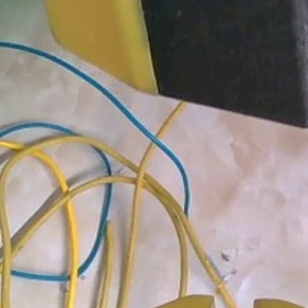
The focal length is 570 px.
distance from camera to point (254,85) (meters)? 0.112 m
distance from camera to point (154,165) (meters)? 0.289 m
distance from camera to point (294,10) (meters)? 0.104 m
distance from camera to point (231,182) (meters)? 0.303 m
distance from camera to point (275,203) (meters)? 0.309 m
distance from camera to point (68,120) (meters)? 0.279 m
